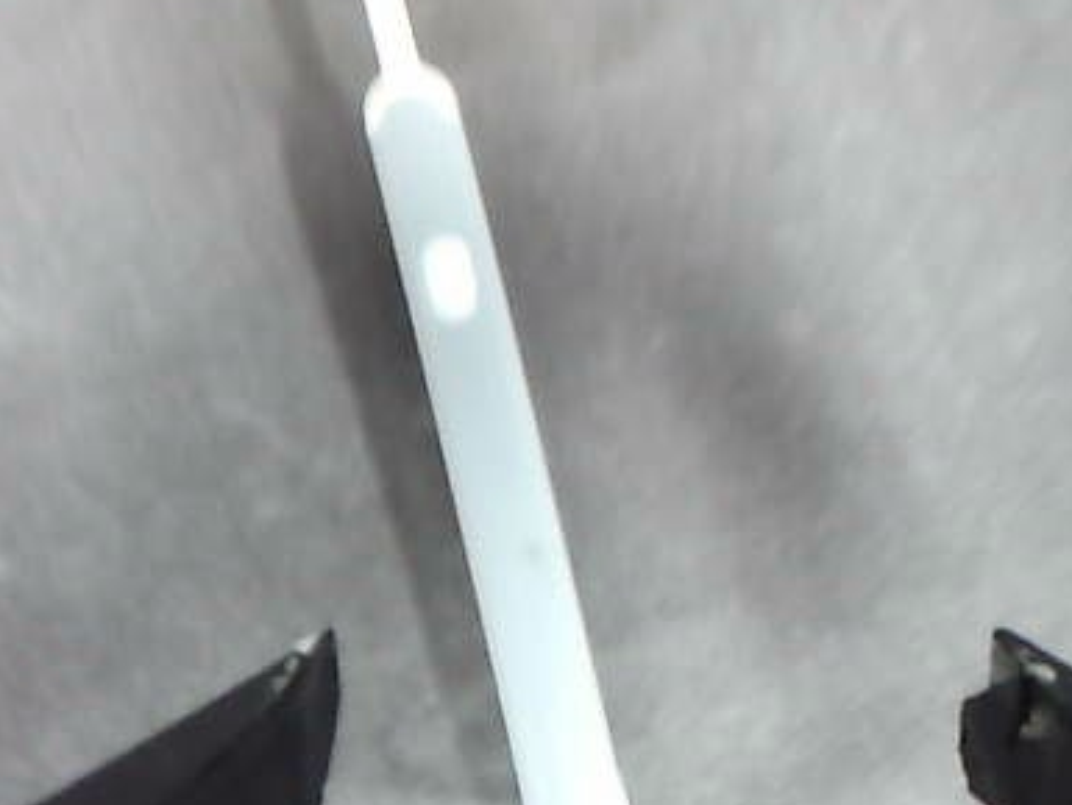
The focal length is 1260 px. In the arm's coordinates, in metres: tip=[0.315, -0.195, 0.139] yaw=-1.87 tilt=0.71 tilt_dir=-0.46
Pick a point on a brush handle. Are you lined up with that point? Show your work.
Brush handle: pixel (574, 803)
Spot straight below the gripper: (582, 791)
Gap right in the picture ≈ -0.001 m
Gap up in the picture ≈ -0.003 m
Picture right, in the arm's axes = (cos(yaw), sin(yaw)) = (cos(-1.87), sin(-1.87)) = (-0.295, -0.956)
Picture up, in the arm's axes = (-sin(yaw), cos(yaw)) = (0.956, -0.295)
Move = gap right * picture right + gap up * picture up = -0.001 * (-0.295, -0.956) + (-0.003) * (0.956, -0.295) = (-0.003, 0.002) m
Target = tip + move = (0.315, -0.195) + (-0.003, 0.002) = (0.312, -0.193) m
Distance to move = sqrt((-0.003)^2 + 0.002^2) = 0.004 m
Lined up (within 0.02 m)? 0.004 < 0.02, so yes
